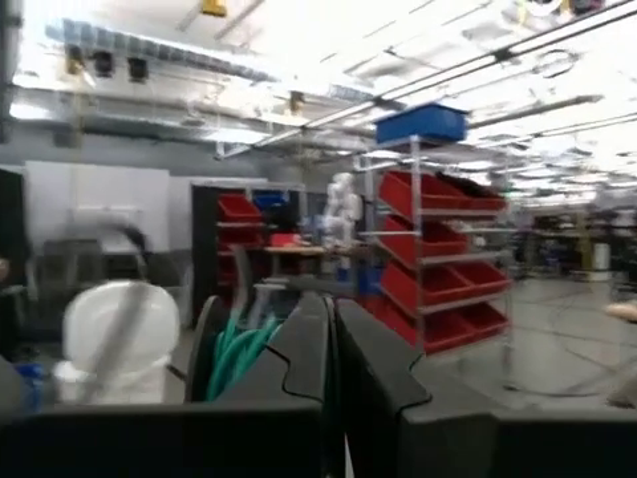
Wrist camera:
### Depth reading at the point at (76, 383) in metres? Tell me briefly.
1.58m or so.

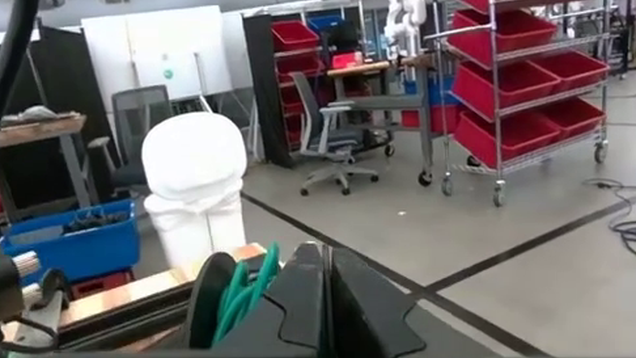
### Depth reading at the point at (104, 116) in metres? Tell me briefly.
3.67m or so.

